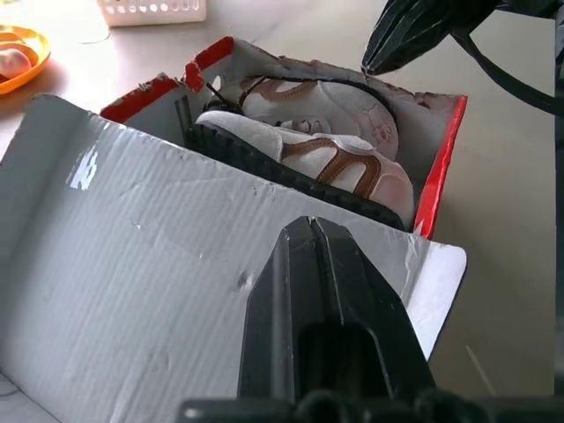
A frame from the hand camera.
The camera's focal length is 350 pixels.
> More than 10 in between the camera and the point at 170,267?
nope
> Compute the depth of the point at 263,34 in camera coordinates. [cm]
44.7 cm
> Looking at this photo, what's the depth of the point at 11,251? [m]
0.165 m
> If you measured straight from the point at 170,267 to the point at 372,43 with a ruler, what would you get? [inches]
6.2 in
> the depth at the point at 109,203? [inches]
6.1 in
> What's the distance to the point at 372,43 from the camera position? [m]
0.189 m
